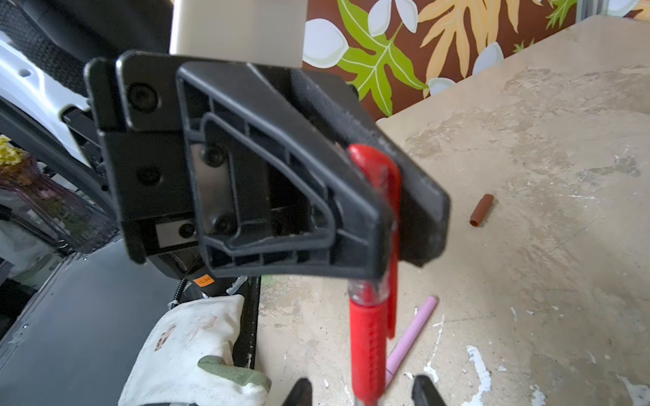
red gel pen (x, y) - (366, 350)
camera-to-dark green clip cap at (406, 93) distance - not in the image
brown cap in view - yep
